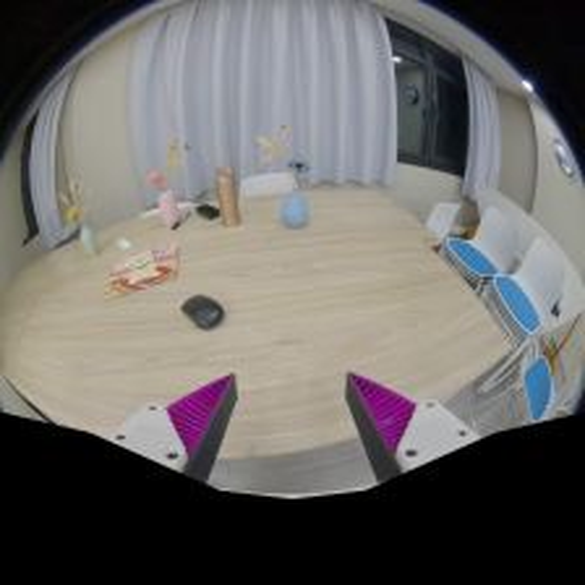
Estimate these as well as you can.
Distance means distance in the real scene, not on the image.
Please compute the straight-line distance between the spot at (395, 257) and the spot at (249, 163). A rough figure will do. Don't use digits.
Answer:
Forty-one inches
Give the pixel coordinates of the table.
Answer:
(314, 301)
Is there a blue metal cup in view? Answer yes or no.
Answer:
No
